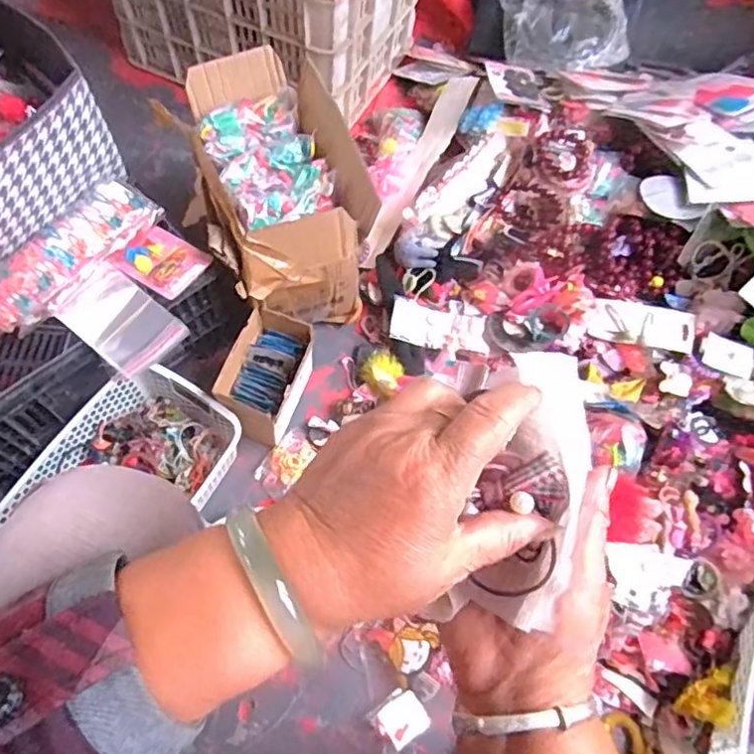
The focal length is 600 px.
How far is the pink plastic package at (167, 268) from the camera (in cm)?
75.0
